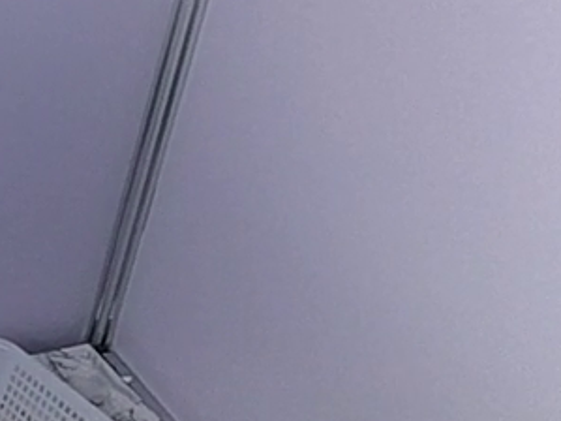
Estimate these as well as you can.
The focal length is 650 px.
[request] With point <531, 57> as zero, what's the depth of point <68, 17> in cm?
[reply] ~16.4cm
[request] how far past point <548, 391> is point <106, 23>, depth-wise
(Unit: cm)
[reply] ~20.8cm
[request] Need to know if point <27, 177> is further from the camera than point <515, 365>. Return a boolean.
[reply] true
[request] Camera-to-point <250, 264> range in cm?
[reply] ~76.6cm
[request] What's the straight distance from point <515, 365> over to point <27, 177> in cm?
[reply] ~59.4cm
